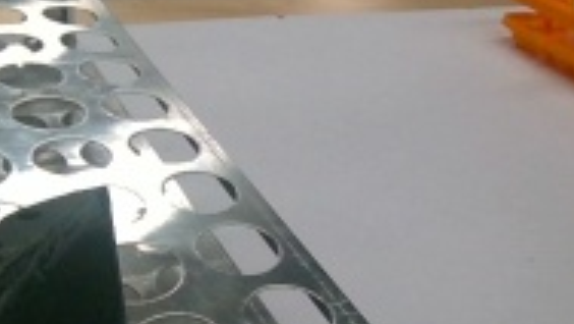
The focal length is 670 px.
Prompt: Which has the lower depth value, the point at (181,288) or the point at (322,175)?
(A) the point at (322,175)
(B) the point at (181,288)
Response: (B)

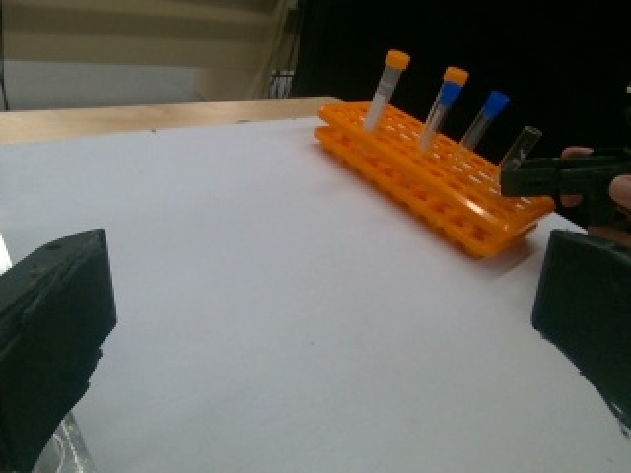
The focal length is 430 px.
Prompt: Which has the lower depth value, the point at (353,200) or the point at (586,296)?
(A) the point at (586,296)
(B) the point at (353,200)
Response: (A)

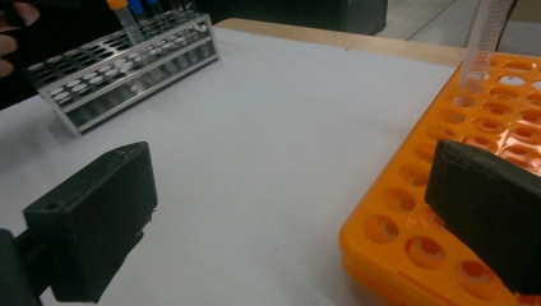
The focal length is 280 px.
Prompt: Which has the lower depth value, the point at (499,147) or the point at (280,156)?
(A) the point at (499,147)
(B) the point at (280,156)
Response: (A)

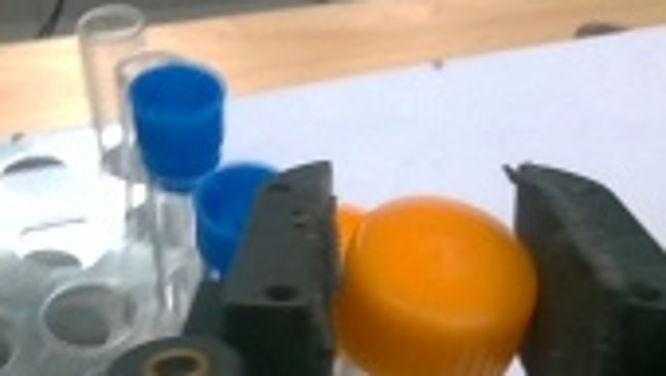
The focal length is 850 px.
Prompt: Which has the lower depth value, the point at (648,60) or the point at (80,354)?
(A) the point at (80,354)
(B) the point at (648,60)
Response: (A)

